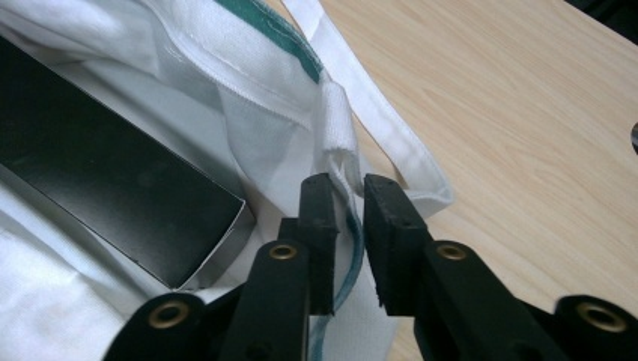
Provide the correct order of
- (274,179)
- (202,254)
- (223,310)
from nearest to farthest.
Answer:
1. (223,310)
2. (202,254)
3. (274,179)

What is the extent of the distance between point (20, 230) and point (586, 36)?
0.432 metres

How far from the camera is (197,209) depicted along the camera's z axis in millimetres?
147

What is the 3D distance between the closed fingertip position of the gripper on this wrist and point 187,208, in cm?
7.7

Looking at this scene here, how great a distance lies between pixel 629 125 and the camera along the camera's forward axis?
0.256 metres

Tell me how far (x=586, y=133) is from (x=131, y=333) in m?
0.314

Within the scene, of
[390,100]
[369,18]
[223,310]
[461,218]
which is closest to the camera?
[223,310]

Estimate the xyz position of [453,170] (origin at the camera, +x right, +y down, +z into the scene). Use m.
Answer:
(0.095, -0.007, 0.229)

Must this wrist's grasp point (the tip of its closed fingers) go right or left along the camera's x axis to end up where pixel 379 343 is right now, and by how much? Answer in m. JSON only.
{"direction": "right", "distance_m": 0.026}

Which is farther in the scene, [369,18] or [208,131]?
[369,18]

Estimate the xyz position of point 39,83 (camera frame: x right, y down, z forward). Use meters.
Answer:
(-0.137, -0.048, 0.160)

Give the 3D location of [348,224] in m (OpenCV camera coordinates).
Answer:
(0.009, 0.014, 0.103)

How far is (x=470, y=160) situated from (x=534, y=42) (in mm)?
133

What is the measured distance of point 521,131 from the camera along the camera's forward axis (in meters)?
0.245

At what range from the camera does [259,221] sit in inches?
7.87

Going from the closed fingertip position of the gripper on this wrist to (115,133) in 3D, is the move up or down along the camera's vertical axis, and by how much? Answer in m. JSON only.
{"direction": "up", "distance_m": 0.029}

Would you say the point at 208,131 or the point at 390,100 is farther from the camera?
the point at 390,100

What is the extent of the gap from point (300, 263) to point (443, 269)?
0.093ft

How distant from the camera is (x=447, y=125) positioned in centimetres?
24.1

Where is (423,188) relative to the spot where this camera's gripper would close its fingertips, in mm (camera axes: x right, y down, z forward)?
(61, -1, 106)

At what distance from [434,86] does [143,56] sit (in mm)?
206

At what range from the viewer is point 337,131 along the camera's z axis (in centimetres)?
11.3

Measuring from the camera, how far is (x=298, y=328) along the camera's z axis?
50 millimetres

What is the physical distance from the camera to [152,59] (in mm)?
210

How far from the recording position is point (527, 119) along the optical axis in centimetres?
24.9

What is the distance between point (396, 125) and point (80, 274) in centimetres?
20.6
